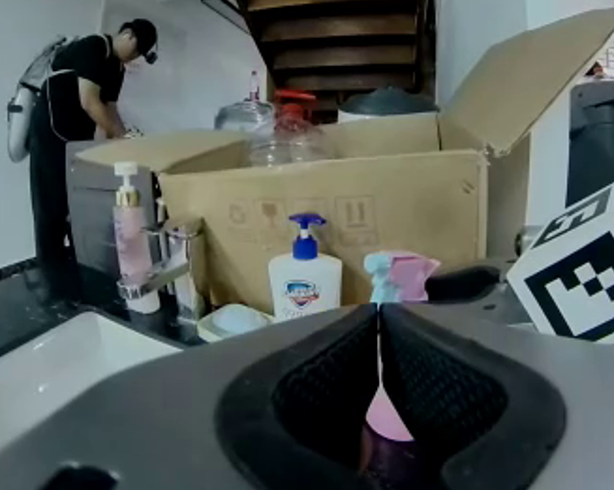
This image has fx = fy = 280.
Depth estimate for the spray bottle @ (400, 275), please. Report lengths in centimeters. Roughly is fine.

23cm.

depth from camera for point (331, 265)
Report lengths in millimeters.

360mm.

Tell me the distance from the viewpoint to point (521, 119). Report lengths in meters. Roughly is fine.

0.25m.

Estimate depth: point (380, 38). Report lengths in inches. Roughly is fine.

63in.

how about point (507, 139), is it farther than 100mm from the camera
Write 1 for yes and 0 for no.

1

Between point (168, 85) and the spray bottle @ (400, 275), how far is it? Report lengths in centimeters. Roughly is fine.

329cm.

